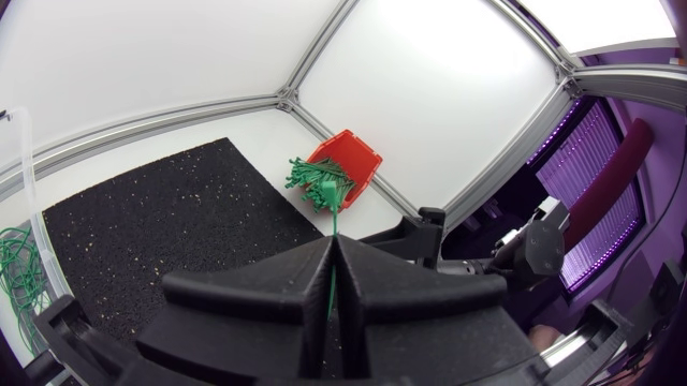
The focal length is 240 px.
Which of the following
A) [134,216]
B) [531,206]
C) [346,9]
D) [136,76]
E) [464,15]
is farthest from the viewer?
[531,206]

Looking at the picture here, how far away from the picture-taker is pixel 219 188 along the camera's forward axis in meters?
0.44

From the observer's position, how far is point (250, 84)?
2.240 ft

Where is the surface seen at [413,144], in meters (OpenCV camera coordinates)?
(0.264, -0.100, 0.766)

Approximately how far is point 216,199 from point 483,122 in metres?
0.76

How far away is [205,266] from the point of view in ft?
1.05

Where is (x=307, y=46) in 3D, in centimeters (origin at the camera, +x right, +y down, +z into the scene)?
(-9.0, -44.8, 76.5)

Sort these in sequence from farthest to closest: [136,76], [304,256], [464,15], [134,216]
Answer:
[464,15]
[136,76]
[134,216]
[304,256]

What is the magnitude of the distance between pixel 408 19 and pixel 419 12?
46 millimetres

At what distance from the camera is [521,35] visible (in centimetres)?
48.9

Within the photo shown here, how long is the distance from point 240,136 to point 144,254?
41.7 cm

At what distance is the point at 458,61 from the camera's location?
61.6cm

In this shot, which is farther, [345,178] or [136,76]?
[345,178]

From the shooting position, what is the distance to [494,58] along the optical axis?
56.1 cm

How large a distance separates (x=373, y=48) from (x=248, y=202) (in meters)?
0.61

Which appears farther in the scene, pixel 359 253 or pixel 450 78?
pixel 450 78

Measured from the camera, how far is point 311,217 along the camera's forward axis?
55.9cm

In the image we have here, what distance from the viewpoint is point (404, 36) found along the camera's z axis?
2.162ft

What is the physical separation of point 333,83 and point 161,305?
0.80 m

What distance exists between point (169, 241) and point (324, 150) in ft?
1.39

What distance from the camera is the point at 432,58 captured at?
2.127ft

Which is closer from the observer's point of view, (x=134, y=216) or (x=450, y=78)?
(x=134, y=216)

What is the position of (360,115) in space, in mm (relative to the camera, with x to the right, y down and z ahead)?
(91, -203, 809)
